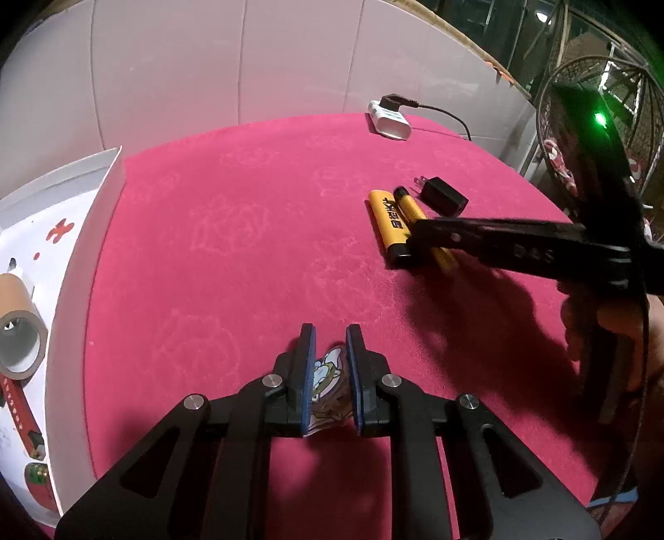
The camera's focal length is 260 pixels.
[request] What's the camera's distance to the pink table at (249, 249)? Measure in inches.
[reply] 6.4 in from the camera.
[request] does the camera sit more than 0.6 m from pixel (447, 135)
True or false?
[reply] false
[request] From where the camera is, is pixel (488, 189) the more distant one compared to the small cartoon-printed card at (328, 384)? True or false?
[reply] true
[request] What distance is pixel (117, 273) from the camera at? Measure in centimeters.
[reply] I'd say 13.1 cm.
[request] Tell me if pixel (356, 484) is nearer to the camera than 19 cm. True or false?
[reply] true
